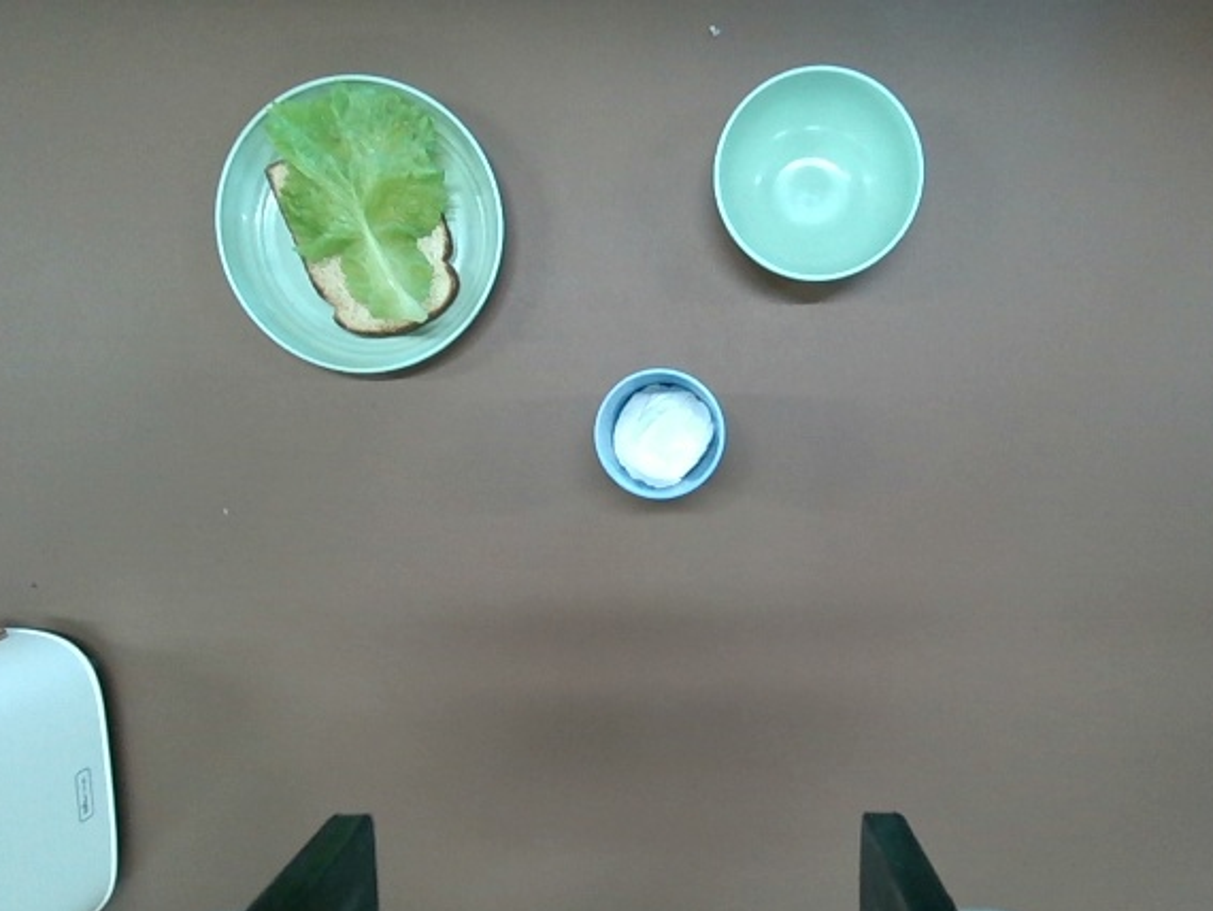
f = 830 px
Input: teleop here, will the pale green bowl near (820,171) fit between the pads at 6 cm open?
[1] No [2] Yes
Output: 1
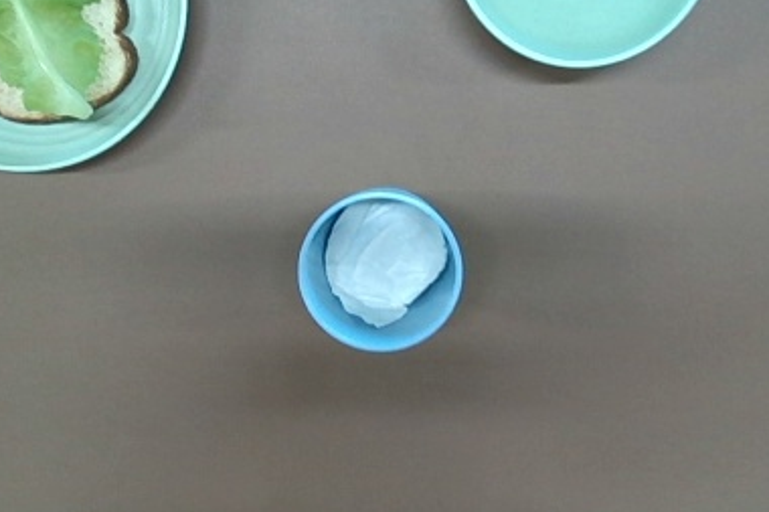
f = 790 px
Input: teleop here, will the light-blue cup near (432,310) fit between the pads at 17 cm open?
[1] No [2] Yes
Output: 2
